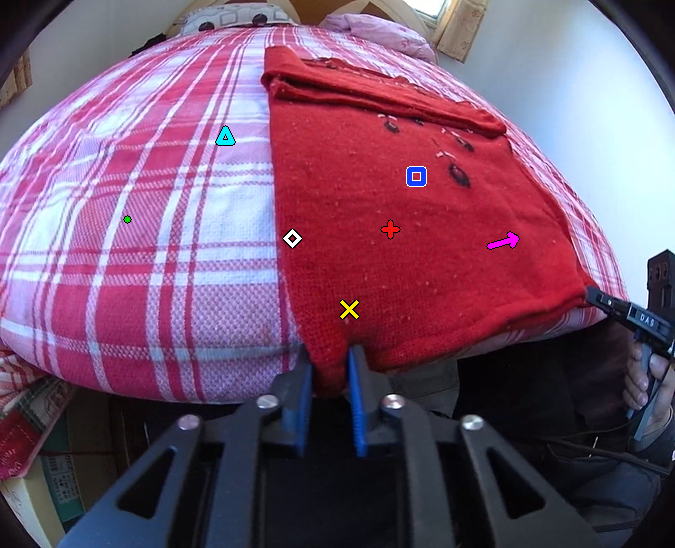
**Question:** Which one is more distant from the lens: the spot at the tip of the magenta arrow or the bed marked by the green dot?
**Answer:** The spot at the tip of the magenta arrow

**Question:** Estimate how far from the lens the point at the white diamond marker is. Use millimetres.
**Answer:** 128 mm

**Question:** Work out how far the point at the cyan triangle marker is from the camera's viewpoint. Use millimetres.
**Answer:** 167 mm

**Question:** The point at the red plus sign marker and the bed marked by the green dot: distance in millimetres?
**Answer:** 160 mm

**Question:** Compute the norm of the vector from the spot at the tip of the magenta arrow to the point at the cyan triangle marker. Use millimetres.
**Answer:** 258 mm

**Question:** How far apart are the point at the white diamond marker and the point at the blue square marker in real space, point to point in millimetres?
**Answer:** 121 mm

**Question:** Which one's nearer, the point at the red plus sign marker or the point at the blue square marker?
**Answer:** The point at the red plus sign marker

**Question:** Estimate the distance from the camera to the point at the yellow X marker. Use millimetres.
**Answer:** 119 mm

